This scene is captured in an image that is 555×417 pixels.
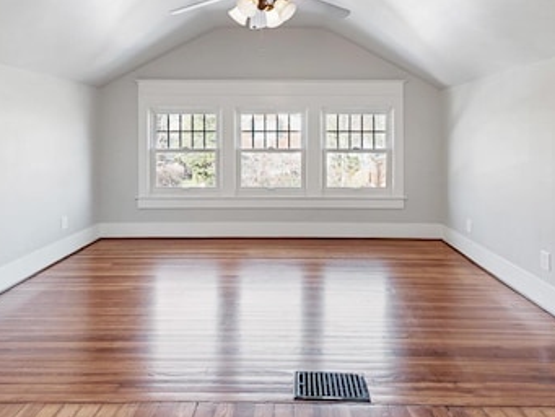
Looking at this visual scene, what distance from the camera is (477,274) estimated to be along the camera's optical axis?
5813 millimetres

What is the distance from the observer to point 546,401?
297 cm

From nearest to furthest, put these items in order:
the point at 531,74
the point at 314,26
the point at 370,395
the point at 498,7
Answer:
the point at 370,395, the point at 498,7, the point at 531,74, the point at 314,26

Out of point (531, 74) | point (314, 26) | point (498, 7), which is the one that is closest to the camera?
point (498, 7)

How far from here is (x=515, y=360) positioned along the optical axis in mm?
3529

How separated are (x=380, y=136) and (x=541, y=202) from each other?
3404 mm

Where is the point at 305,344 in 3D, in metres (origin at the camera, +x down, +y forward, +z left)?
(0.83, 3.73, -0.16)

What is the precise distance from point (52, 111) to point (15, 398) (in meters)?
3.73

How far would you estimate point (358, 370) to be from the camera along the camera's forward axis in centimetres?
333

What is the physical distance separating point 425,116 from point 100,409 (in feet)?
20.0

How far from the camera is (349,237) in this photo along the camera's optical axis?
7858 mm

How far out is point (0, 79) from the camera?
4.70 m

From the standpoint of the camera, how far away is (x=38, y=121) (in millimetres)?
5494

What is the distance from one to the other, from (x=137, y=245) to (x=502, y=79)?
14.5 ft

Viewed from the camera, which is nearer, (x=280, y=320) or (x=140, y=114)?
(x=280, y=320)

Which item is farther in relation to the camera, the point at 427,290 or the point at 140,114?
the point at 140,114

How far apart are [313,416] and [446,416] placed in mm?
599

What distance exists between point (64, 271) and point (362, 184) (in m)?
4.01

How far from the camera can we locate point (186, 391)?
2.97 meters

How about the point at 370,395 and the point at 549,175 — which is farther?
the point at 549,175

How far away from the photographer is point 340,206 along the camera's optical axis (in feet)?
25.8

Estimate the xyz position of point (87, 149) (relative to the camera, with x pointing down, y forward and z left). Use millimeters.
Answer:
(-722, 7015, 2315)

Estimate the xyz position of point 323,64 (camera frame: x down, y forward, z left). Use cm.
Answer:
(-187, 769, -57)
